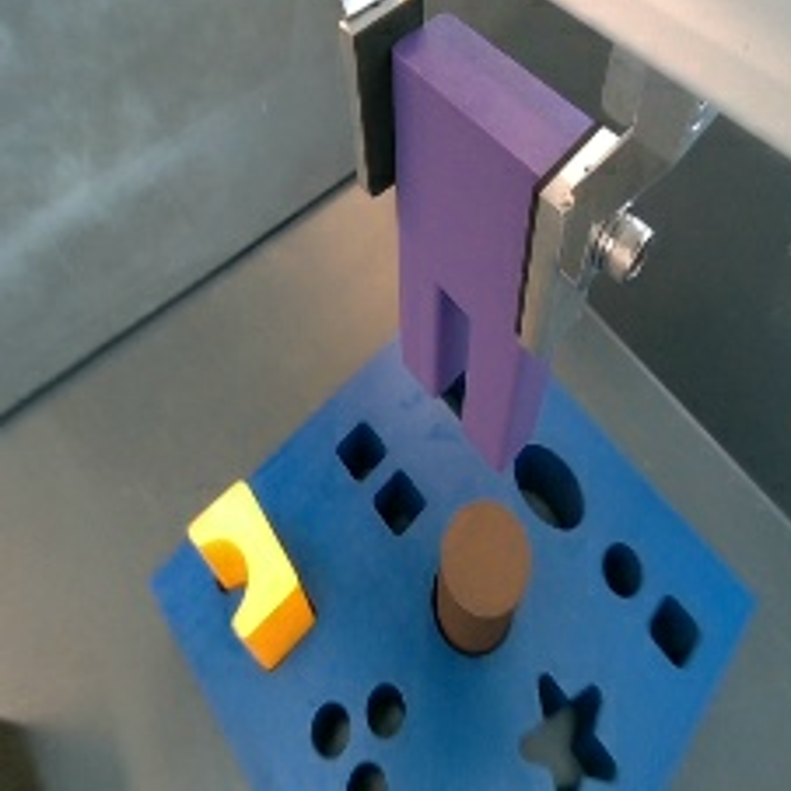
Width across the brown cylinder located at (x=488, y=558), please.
0.038 m
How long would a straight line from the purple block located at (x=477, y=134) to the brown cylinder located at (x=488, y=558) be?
Best guess: 0.160 m.
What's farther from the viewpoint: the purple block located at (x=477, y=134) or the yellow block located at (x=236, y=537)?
The yellow block is further.
